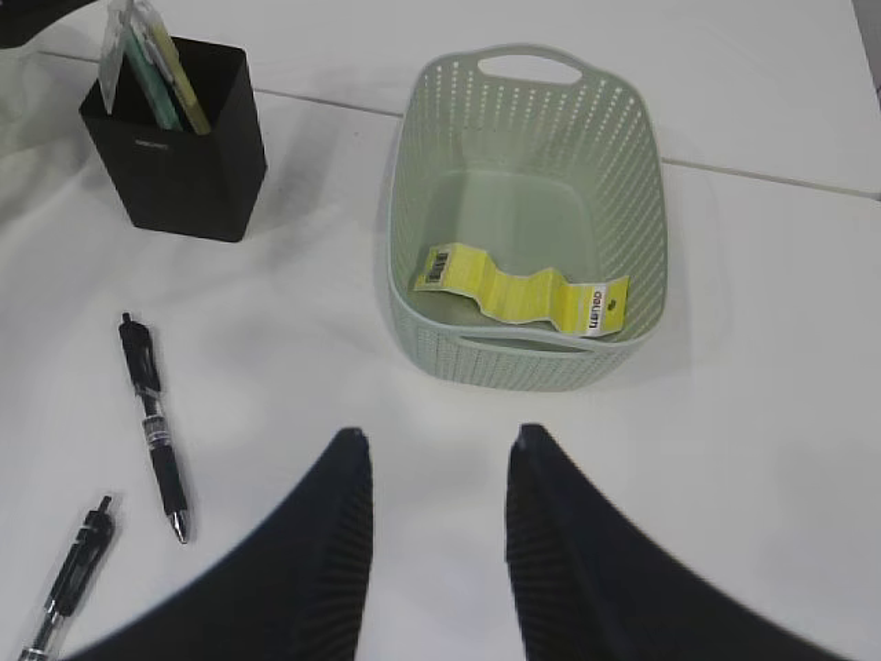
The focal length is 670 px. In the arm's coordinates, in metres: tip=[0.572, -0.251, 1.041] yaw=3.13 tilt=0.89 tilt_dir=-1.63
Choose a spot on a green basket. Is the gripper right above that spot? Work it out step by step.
Green basket: at (628, 178)
Spot straight below the gripper: (396, 573)
Gap right in the image ≈ 0.146 m
Gap up in the image ≈ 0.237 m
Image right, in the arm's axes = (cos(yaw), sin(yaw)) = (cos(3.13), sin(3.13)) = (-1.000, 0.012)
Image up, in the arm's axes = (-sin(yaw), cos(yaw)) = (-0.012, -1.000)
Move = gap right · image right + gap up · image up = 0.146 · (-1.000, 0.012) + 0.237 · (-0.012, -1.000) = (-0.149, -0.235) m
Target = tip + move = (0.572, -0.251) + (-0.149, -0.235) = (0.423, -0.486) m
Length of the move = √((-0.149)² + (-0.235)²) = 0.278 m
Lined up (within 0.02 m)? 0.278 ≥ 0.02, so no
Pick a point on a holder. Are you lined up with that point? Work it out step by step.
Holder: at (172, 139)
Spot straight below the gripper: (396, 573)
Gap right in the image ≈ -0.130 m
Gap up in the image ≈ 0.221 m
Image right, in the arm's axes = (cos(yaw), sin(yaw)) = (cos(3.13), sin(3.13)) = (-1.000, 0.012)
Image up, in the arm's axes = (-sin(yaw), cos(yaw)) = (-0.012, -1.000)
Move = gap right · image right + gap up · image up = -0.130 · (-1.000, 0.012) + 0.221 · (-0.012, -1.000) = (0.127, -0.223) m
Target = tip + move = (0.572, -0.251) + (0.127, -0.223) = (0.699, -0.474) m
Length of the move = √(0.127² + (-0.223)²) = 0.257 m
Lined up (within 0.02 m)? 0.257 ≥ 0.02, so no
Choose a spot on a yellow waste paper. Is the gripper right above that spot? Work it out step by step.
Yellow waste paper: at (523, 291)
Spot straight below the gripper: (396, 573)
Gap right in the image ≈ 0.081 m
Gap up in the image ≈ 0.173 m
Image right, in the arm's axes = (cos(yaw), sin(yaw)) = (cos(3.13), sin(3.13)) = (-1.000, 0.012)
Image up, in the arm's axes = (-sin(yaw), cos(yaw)) = (-0.012, -1.000)
Move = gap right · image right + gap up · image up = 0.081 · (-1.000, 0.012) + 0.173 · (-0.012, -1.000) = (-0.083, -0.172) m
Target = tip + move = (0.572, -0.251) + (-0.083, -0.172) = (0.489, -0.423) m
Length of the move = √((-0.083)² + (-0.172)²) = 0.191 m
Lined up (within 0.02 m)? 0.191 ≥ 0.02, so no
